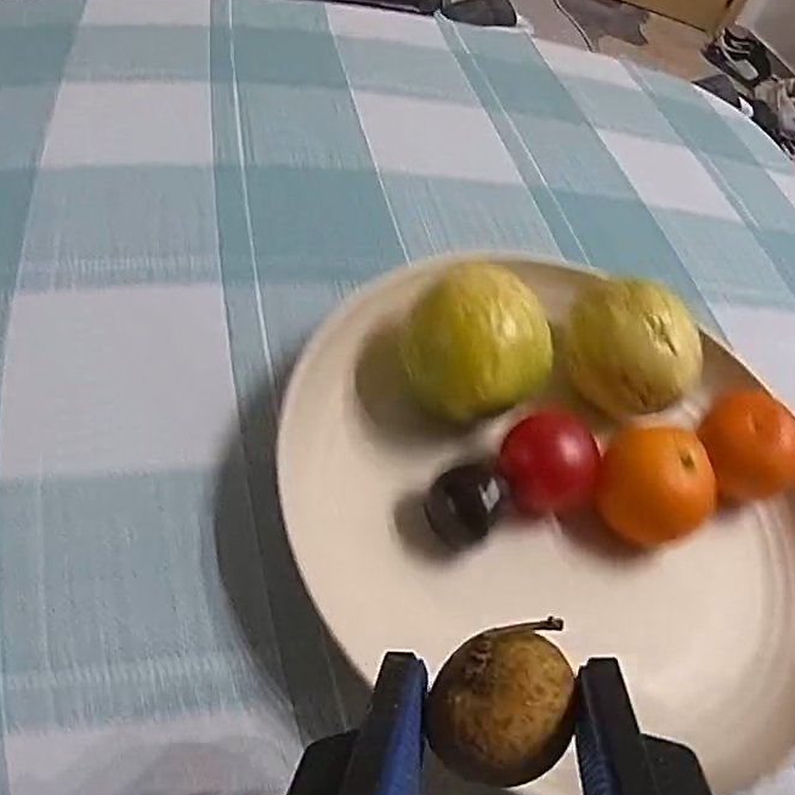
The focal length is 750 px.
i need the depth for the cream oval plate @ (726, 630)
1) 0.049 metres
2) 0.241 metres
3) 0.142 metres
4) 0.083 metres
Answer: 2) 0.241 metres
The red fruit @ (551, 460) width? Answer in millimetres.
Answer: 29 millimetres
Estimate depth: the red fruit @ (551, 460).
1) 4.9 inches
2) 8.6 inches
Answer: 2) 8.6 inches
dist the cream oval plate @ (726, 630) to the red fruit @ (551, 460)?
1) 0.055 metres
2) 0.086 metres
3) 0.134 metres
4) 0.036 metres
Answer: 2) 0.086 metres
